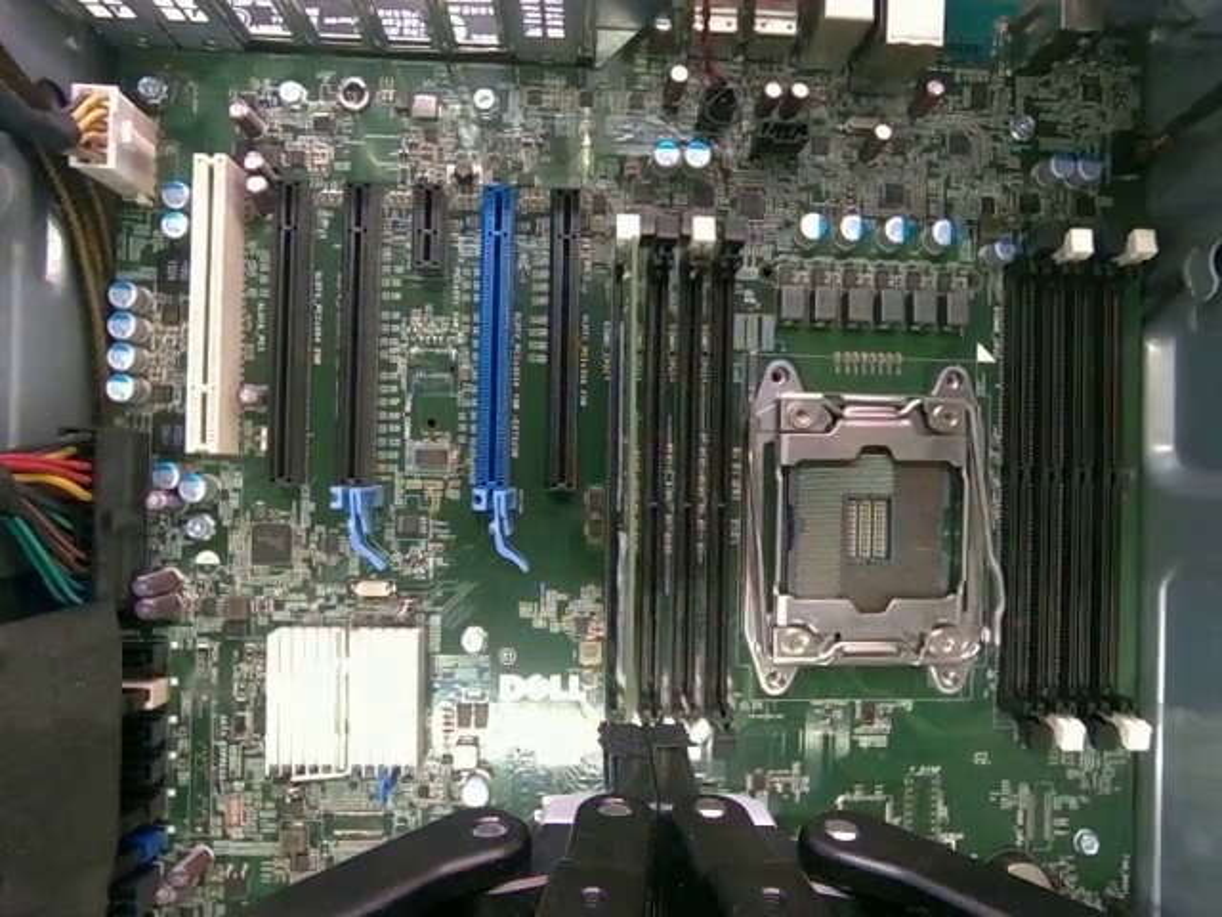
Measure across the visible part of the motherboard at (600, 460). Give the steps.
Physical span ≈ 30.6 cm
Endpoints: (156, 466), (1134, 453)
Span in the image = √((1134 - 156)² + (466 - 453)²) = 978 px
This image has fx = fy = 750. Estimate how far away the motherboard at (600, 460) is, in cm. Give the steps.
Depth = focal length · physical span / span in the image = 750 · 30.6 / 978 = 23.5 cm
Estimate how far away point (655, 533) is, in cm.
23.3
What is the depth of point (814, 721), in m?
0.236
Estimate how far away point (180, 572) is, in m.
0.227
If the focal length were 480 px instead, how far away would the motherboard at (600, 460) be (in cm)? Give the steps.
Depth = focal length · physical span / span in the image = 480 · 30.6 / 978 = 15.0 cm
